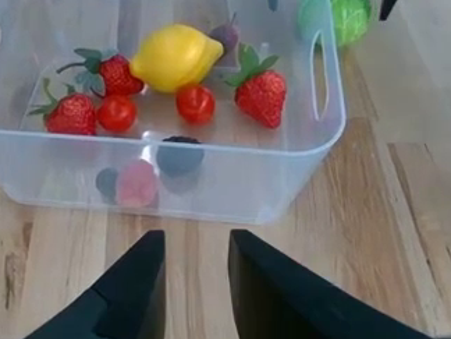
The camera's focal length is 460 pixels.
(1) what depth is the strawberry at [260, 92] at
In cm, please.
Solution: 28.2 centimeters.
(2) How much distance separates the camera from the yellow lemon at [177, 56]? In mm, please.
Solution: 276 millimeters.
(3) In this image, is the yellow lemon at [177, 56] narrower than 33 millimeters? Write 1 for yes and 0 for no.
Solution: 0
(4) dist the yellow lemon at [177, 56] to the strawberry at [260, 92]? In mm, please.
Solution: 56 millimeters.
